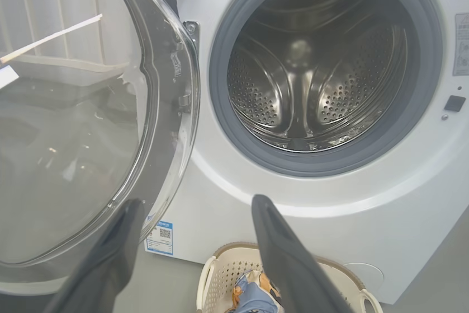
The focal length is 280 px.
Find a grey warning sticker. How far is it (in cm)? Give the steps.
Position in the image: (465, 43)
Edge pixels: (464, 75), (466, 13)
Size in pixels = sqrt((466 - 464)**2 + (75 - 13)**2) = 62 px
Actual size ~ 8.0 cm
Distance = focal length * actual size / size in pixels = 280 * 8.0 / 62 = 36.1 cm
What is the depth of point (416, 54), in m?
0.366
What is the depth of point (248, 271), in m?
0.546
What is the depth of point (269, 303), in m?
0.488
